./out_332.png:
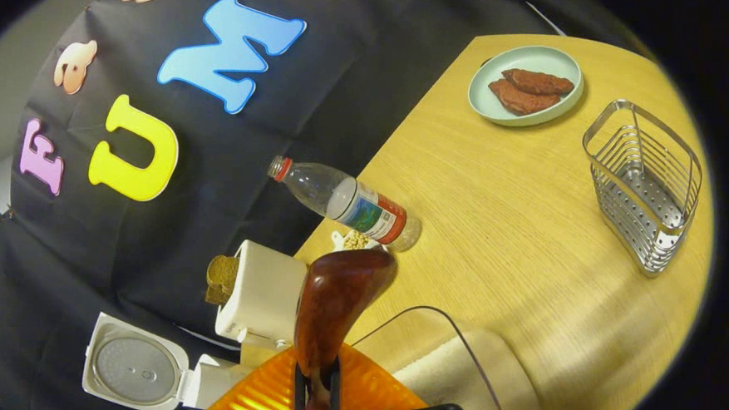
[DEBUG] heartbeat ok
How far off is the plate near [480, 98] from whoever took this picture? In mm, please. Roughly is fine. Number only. 385
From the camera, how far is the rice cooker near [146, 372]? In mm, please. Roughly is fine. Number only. 303
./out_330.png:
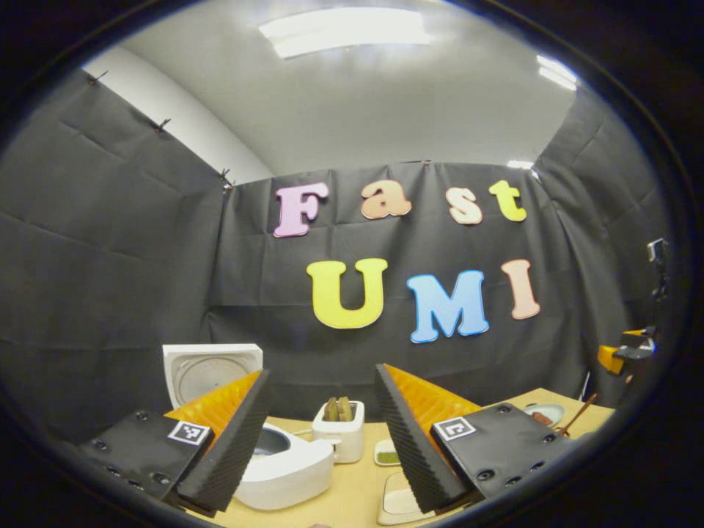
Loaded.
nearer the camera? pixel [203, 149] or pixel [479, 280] pixel [479, 280]
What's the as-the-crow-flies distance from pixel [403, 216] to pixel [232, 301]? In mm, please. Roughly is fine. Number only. 960
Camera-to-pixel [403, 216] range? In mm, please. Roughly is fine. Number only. 1089
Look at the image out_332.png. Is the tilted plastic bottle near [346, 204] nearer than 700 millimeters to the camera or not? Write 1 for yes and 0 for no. 1
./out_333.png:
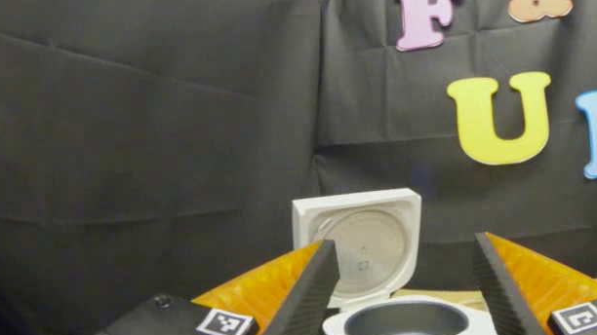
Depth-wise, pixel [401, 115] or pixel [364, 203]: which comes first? pixel [364, 203]
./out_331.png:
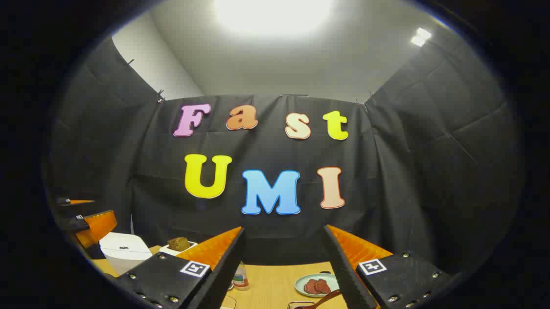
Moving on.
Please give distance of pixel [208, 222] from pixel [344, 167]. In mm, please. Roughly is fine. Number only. 968
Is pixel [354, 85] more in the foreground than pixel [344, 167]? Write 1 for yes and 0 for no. 0
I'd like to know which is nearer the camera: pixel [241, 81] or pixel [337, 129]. pixel [337, 129]
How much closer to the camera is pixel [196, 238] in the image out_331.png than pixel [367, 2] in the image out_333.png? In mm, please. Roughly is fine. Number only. 428
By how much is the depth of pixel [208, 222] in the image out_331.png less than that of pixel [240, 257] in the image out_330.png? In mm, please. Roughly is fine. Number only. 318
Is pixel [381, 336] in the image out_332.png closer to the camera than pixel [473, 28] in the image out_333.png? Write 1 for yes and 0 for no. 1
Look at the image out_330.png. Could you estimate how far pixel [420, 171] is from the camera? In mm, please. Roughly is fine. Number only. 1168
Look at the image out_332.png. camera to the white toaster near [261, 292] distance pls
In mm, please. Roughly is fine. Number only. 401
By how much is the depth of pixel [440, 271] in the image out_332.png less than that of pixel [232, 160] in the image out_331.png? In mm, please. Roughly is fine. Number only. 660
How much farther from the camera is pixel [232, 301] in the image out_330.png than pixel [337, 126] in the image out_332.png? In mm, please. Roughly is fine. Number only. 380
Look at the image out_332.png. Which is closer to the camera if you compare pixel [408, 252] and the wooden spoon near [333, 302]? wooden spoon near [333, 302]
